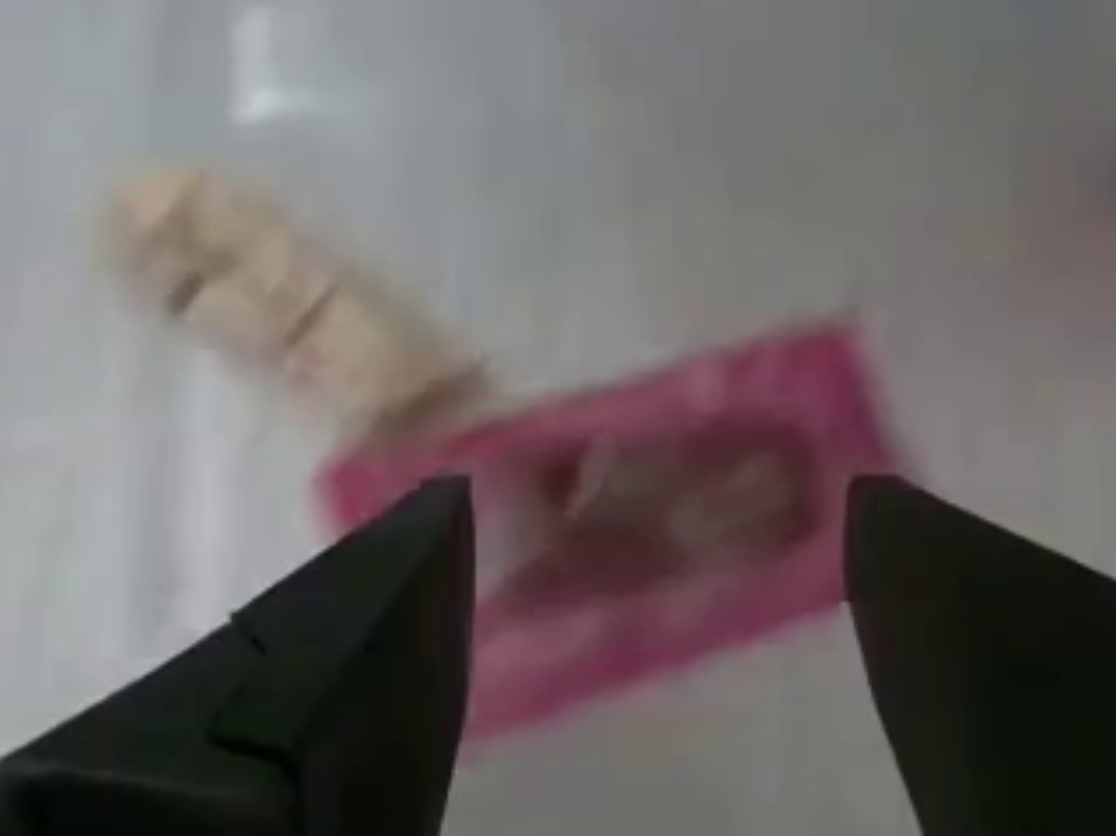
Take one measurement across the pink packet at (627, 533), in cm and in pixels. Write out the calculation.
Physical size ≈ 5.4 cm
Edges: (581, 395), (673, 671)
Size in the image = √((673 - 581)² + (671 - 395)²) = 291 px
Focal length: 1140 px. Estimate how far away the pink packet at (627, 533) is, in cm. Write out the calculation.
Distance from the camera = focal length · physical size / size in the image = 1140 · 5.4 / 291 = 21.2 cm
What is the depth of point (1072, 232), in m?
0.248
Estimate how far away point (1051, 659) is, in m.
0.071
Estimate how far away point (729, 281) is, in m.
0.233
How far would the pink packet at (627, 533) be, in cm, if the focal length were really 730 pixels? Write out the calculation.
Distance from the camera = focal length · physical size / size in the image = 730 · 5.4 / 291 = 13.5 cm
